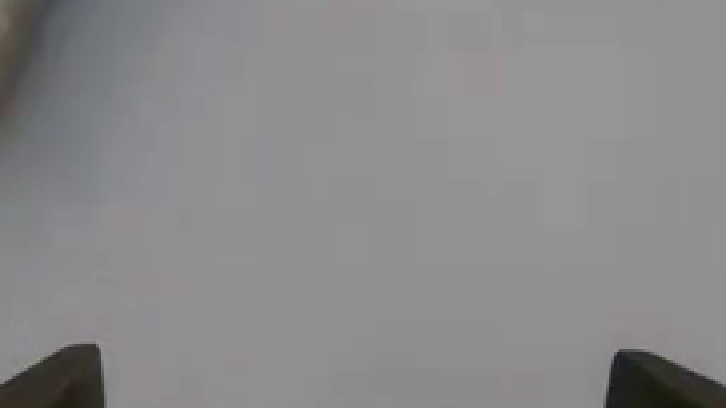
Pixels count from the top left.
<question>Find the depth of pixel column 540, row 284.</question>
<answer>Depth: 7.1 in.</answer>
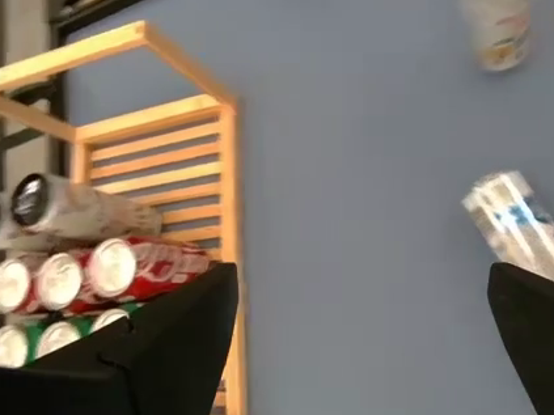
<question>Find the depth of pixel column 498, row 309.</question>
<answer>Depth: 3.8 in.</answer>
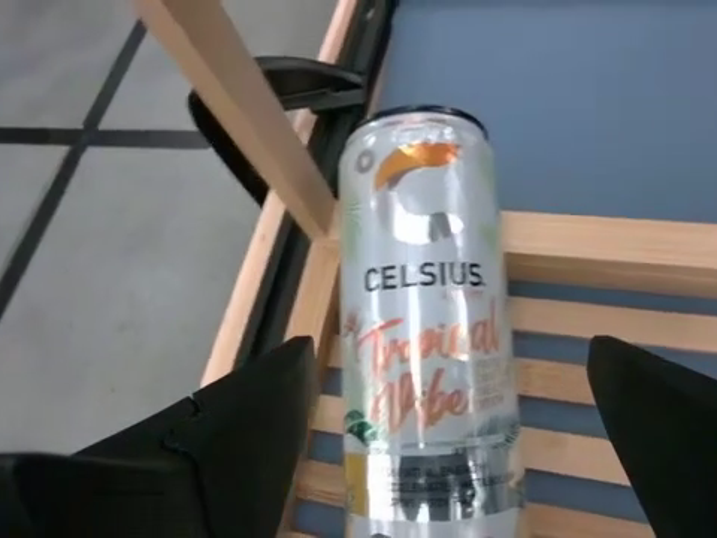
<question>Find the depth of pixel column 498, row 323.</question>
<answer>Depth: 5.7 in.</answer>
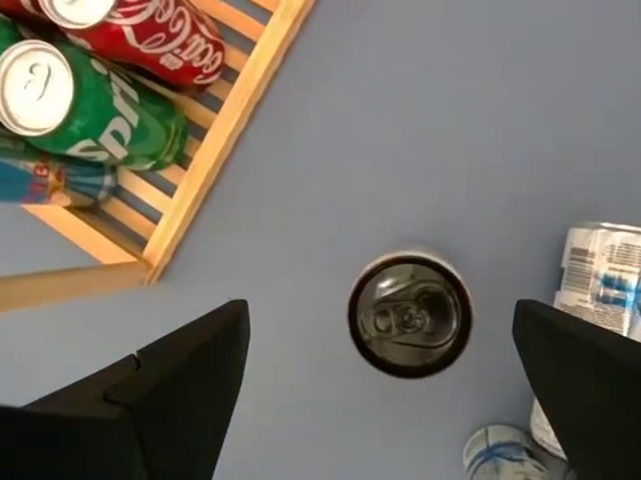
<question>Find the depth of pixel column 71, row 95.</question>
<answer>Depth: 9.7 in.</answer>
